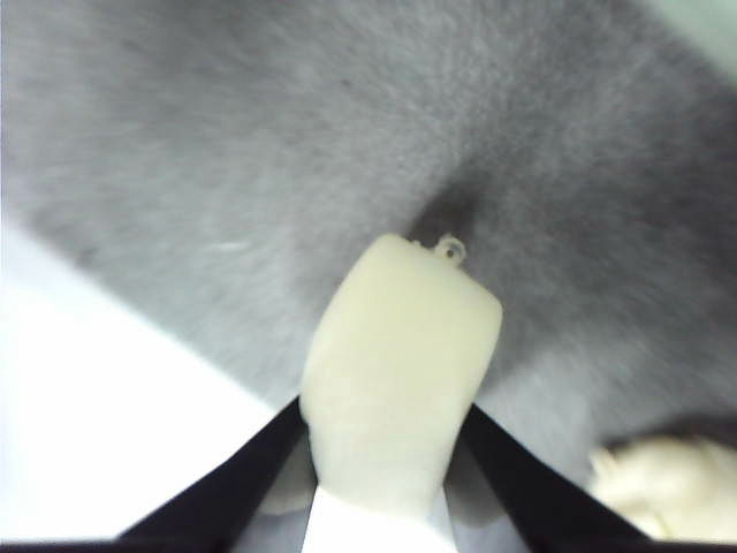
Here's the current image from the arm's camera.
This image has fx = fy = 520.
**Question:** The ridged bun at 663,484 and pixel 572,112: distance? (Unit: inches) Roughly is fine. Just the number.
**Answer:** 4

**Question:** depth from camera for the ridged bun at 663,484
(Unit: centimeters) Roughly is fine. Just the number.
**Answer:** 14

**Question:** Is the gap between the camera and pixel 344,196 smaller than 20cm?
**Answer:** yes

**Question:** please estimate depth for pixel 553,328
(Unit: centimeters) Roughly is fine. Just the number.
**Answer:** 14

